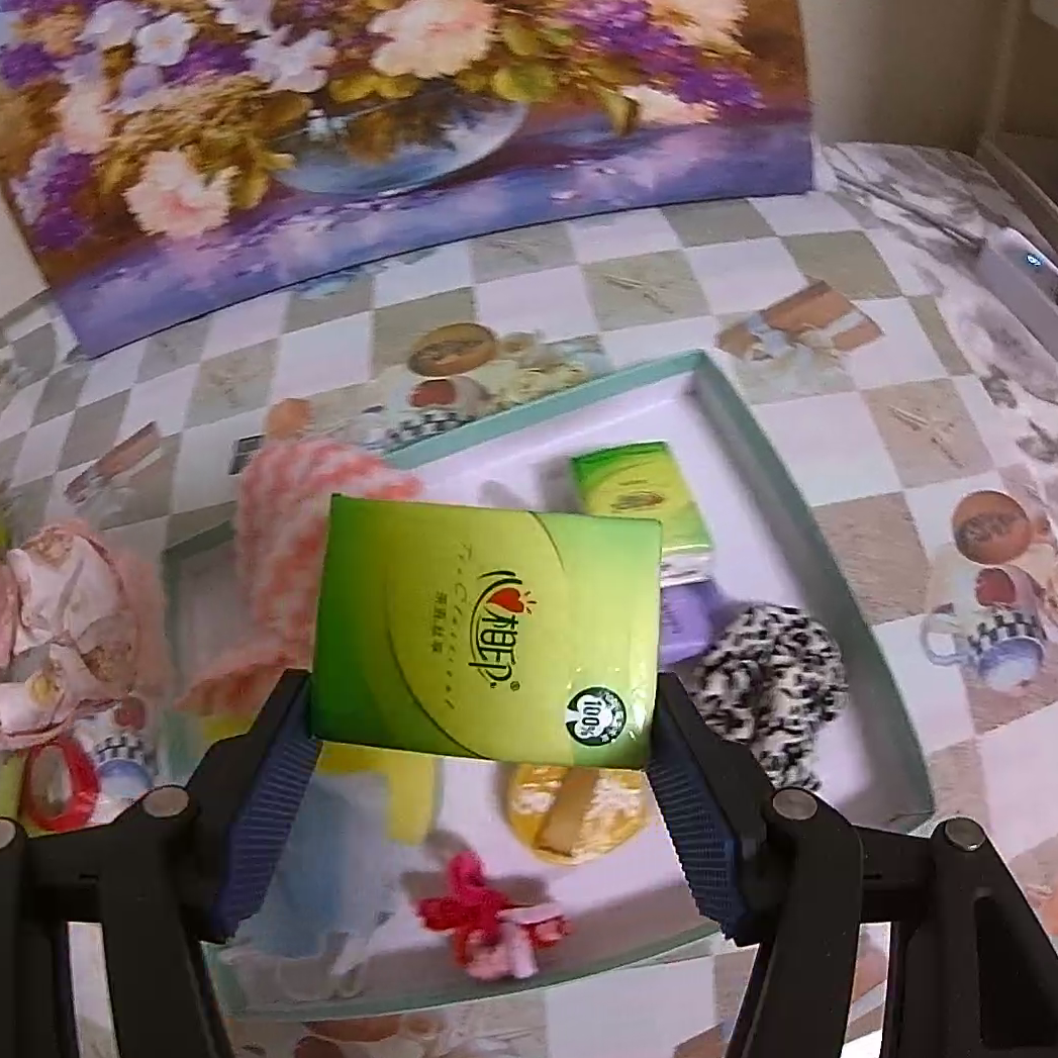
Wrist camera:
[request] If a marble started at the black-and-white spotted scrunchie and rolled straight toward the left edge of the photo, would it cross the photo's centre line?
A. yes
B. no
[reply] A
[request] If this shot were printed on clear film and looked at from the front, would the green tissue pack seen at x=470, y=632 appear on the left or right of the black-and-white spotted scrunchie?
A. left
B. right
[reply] A
